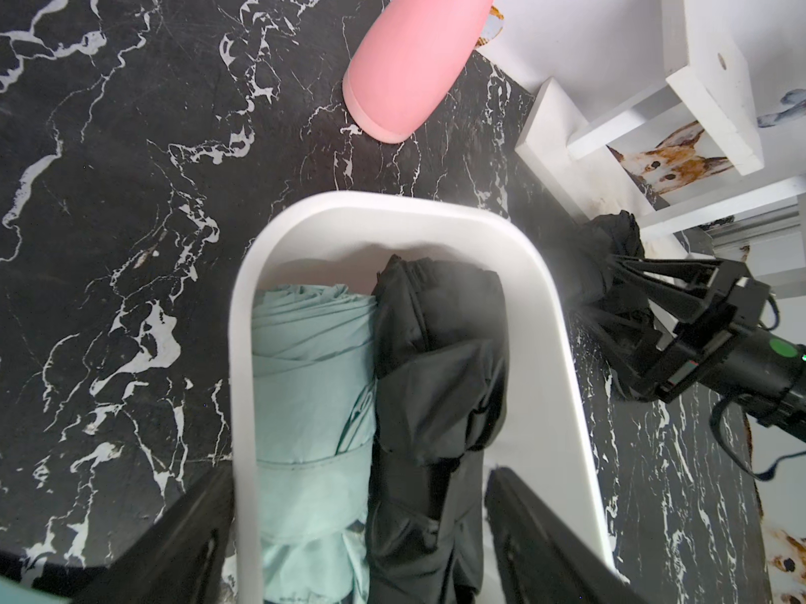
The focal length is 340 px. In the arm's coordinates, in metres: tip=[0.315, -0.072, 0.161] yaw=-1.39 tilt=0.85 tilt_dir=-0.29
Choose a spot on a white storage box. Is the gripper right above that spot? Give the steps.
White storage box: pixel (334, 237)
Going straight down, the gripper lands at: (310, 459)
Offset right in the image ≈ 0.002 m
Offset up in the image ≈ 0.084 m
Image right, in the arm's axes = (cos(yaw), sin(yaw)) = (cos(-1.39), sin(-1.39)) = (0.180, -0.984)
Image up, in the arm's axes = (-sin(yaw), cos(yaw)) = (0.984, 0.180)
Move = offset right × image right + offset up × image up = 0.002 × (0.180, -0.984) + 0.084 × (0.984, 0.180) = (0.083, 0.013) m
Goal = tip + move = (0.315, -0.072) + (0.083, 0.013) = (0.398, -0.059) m
Distance to move = √(0.083² + 0.013²) = 0.084 m
Lined up (within 0.02 m)? 0.084 ≥ 0.02, so no
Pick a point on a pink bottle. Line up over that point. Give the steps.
Pink bottle: pixel (418, 43)
Going straight down, the gripper lands at: (310, 459)
Offset right in the image ≈ 0.074 m
Offset up in the image ≈ 0.251 m
Image right, in the arm's axes = (cos(yaw), sin(yaw)) = (cos(-1.39), sin(-1.39)) = (0.180, -0.984)
Image up, in the arm's axes = (-sin(yaw), cos(yaw)) = (0.984, 0.180)
Move = offset right × image right + offset up × image up = 0.074 × (0.180, -0.984) + 0.251 × (0.984, 0.180) = (0.260, -0.028) m
Goal = tip + move = (0.315, -0.072) + (0.260, -0.028) = (0.575, -0.100) m
Distance to move = √(0.260² + (-0.028)²) = 0.262 m
Already lined up (within 0.02 m)? 0.262 ≥ 0.02, so no
